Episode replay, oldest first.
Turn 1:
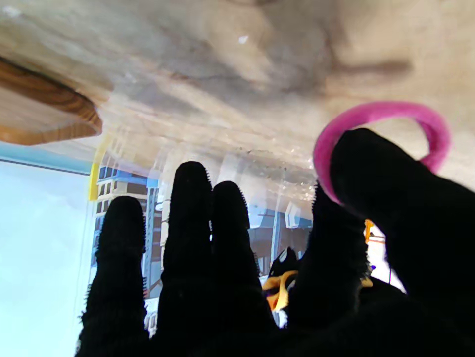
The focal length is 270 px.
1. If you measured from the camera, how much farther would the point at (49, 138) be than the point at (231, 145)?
1.4 inches
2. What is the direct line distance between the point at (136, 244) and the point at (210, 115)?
3.3 inches
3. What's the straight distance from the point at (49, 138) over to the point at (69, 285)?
11.1 inches
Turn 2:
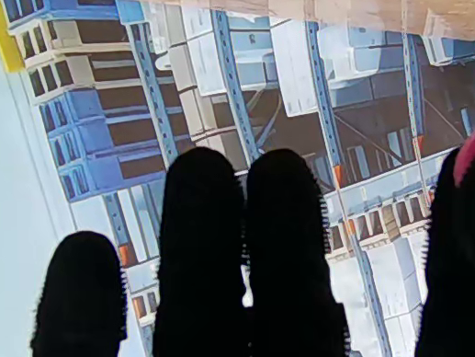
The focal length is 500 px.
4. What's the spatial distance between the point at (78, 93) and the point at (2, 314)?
7.3 inches
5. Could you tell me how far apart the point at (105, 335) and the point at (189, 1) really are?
16.6 inches
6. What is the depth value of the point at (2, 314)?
15.4 inches
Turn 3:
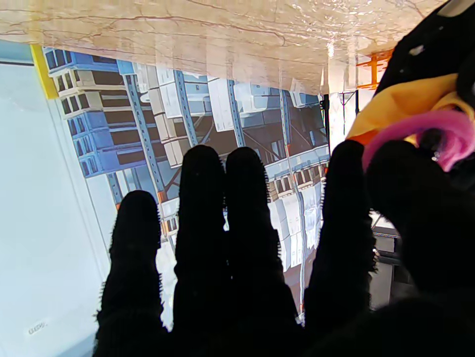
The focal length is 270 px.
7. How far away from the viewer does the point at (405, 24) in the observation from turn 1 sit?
2.8 inches
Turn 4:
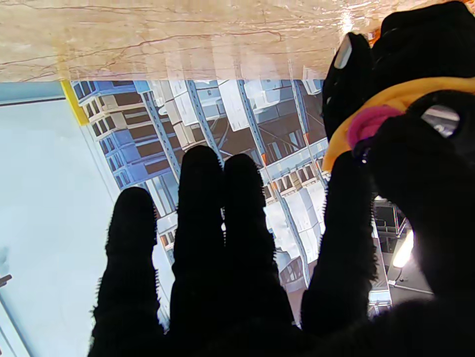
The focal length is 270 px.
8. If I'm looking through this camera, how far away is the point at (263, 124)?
26.9 inches
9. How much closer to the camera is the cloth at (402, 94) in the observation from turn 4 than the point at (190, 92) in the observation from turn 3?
16.5 inches
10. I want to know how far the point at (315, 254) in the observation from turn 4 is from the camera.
29.6 inches
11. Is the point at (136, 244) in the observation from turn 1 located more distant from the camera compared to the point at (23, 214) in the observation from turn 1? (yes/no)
no
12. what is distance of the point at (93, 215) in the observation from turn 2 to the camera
17.3 inches
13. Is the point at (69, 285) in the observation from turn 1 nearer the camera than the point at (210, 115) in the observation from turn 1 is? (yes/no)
no
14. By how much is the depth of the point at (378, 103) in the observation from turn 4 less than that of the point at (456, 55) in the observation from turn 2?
31.8 inches
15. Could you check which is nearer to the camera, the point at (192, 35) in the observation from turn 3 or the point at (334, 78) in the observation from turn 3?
the point at (192, 35) in the observation from turn 3
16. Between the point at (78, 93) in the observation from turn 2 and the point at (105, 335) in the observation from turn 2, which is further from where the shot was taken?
the point at (78, 93) in the observation from turn 2
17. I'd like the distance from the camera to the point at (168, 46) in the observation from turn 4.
13.2 inches
